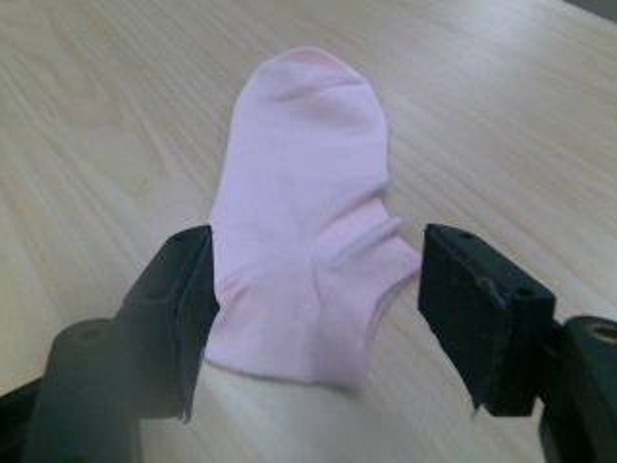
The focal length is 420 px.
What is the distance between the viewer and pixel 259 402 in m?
0.141

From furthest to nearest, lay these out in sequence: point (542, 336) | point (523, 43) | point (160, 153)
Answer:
point (523, 43) > point (160, 153) > point (542, 336)

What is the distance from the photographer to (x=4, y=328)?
147 mm

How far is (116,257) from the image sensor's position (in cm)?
16.9

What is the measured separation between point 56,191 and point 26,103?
3.01 inches

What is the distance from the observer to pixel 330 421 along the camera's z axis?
0.139 meters

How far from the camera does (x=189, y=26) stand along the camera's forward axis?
280mm

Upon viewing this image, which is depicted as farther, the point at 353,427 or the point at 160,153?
the point at 160,153

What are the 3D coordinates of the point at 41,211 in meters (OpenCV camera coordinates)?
(-0.120, -0.009, 0.180)

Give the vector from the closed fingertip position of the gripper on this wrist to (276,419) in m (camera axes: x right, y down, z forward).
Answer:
(-0.012, 0.056, 0.025)

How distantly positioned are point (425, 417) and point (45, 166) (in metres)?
0.200

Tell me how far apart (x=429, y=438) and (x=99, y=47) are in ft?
0.919

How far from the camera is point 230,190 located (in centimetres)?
19.5

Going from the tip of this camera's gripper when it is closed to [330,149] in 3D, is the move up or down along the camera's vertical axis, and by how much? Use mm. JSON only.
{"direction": "up", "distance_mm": 49}

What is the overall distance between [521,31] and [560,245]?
0.624 feet

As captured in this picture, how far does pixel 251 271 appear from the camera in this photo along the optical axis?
0.170m

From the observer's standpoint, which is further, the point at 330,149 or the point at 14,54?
the point at 14,54

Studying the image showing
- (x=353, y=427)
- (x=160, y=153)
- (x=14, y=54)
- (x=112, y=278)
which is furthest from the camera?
(x=14, y=54)

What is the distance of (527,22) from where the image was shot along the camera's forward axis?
0.315 m

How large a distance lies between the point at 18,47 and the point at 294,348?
26.1 centimetres

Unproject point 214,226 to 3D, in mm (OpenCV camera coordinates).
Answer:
(-41, -2, 182)

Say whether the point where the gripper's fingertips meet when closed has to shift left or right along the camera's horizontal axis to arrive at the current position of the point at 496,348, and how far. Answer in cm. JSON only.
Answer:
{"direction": "right", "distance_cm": 3.1}

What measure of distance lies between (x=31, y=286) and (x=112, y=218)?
0.138 ft

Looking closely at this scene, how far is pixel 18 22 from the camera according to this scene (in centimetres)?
26.9

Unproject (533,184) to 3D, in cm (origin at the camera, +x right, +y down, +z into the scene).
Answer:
(11.2, -2.4, 21.6)

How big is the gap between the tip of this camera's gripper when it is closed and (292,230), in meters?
0.073

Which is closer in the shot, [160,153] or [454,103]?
[160,153]
